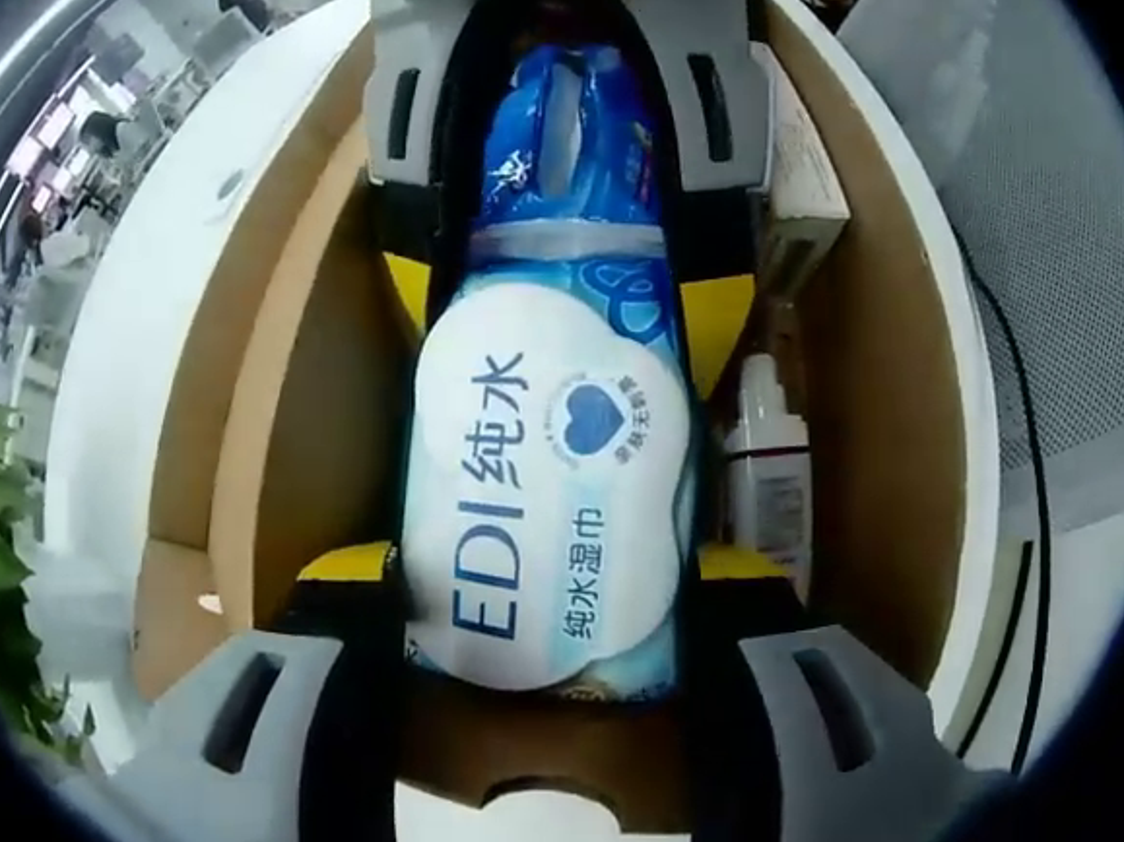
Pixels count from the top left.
If a robot misplaced the bottle at pixel 767,447 onto the wipes pack's location, which direction in the image fixes it, left or right?
=> right
Once the picture is given a quarter turn to the right, is the wipes pack positioned lower or higher than the bottle at pixel 767,447?
=> higher
